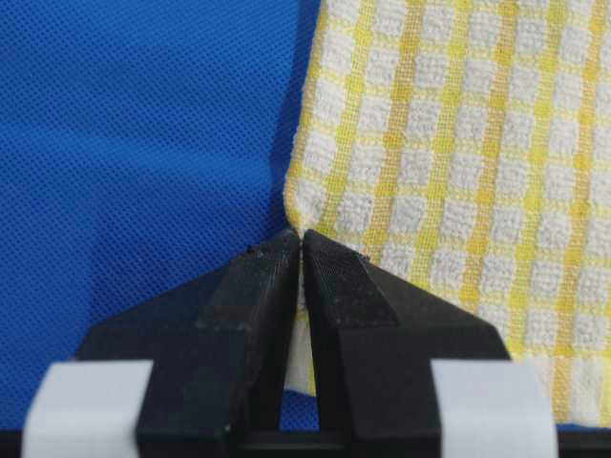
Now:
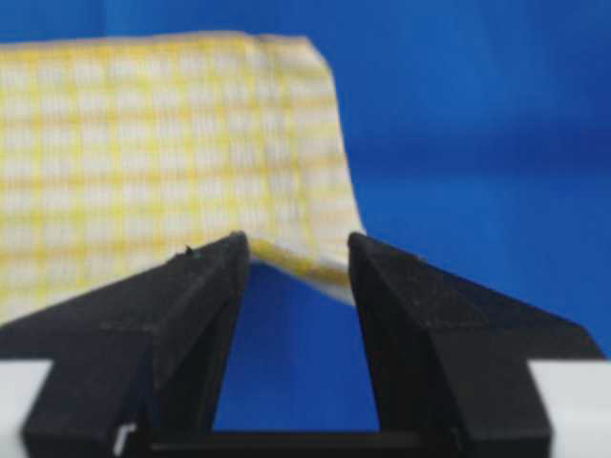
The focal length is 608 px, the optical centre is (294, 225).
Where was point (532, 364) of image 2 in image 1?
on the gripper
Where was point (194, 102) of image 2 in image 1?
out of view
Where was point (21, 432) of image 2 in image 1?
on the gripper
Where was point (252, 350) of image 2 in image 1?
out of view
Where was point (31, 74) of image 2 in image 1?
out of view
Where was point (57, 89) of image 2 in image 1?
out of view
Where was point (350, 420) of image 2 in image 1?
out of view
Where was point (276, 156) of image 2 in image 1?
out of view
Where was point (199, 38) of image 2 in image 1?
out of view
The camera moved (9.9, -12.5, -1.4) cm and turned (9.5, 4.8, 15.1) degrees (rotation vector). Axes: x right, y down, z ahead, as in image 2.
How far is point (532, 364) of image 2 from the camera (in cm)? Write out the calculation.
Match in image 1: it moves with the camera, so can't triangulate
Depth ≈ 7.8 cm
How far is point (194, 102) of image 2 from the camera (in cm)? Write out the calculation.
Match in image 1: out of view, so can't triangulate
Depth ≈ 23.8 cm
